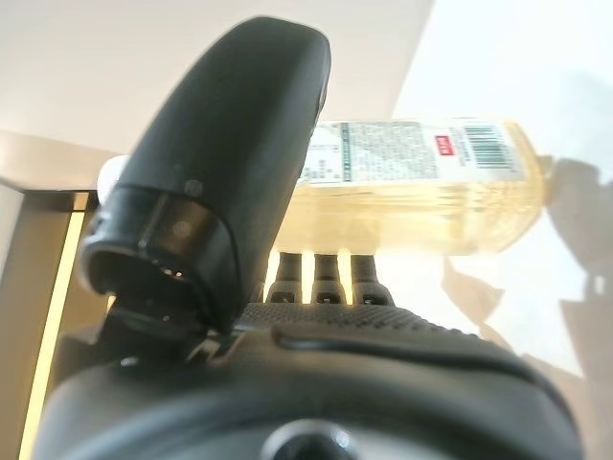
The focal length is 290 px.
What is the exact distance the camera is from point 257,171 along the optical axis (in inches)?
2.36

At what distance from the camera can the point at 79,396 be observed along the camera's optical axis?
0.167ft

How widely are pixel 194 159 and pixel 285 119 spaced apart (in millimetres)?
24

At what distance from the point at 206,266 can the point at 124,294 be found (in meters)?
0.02

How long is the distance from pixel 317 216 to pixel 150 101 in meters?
0.33

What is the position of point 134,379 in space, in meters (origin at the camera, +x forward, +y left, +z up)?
(0.052, 0.027, -0.027)

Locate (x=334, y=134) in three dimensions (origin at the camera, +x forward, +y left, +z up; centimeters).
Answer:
(13.5, -2.4, 4.4)

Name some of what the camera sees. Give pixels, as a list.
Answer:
- bottle (421,187)

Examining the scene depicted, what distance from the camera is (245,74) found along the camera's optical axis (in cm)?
6.5

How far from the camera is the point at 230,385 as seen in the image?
50 mm

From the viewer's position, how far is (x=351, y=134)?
0.442ft

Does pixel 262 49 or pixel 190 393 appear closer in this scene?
pixel 190 393

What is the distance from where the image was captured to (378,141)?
5.20 inches

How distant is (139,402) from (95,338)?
16 mm

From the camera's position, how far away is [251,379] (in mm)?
51

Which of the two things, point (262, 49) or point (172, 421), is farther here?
point (262, 49)

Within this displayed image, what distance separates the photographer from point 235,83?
6.4cm
